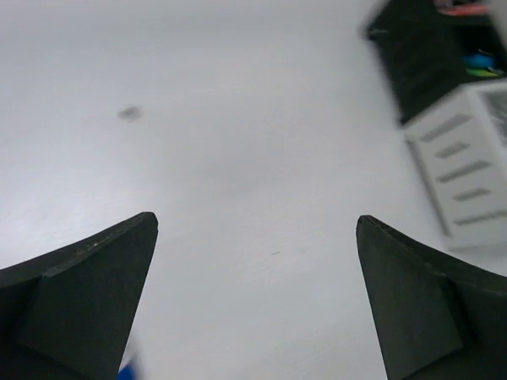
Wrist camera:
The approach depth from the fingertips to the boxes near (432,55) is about 12.4 in.
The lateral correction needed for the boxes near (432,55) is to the right.
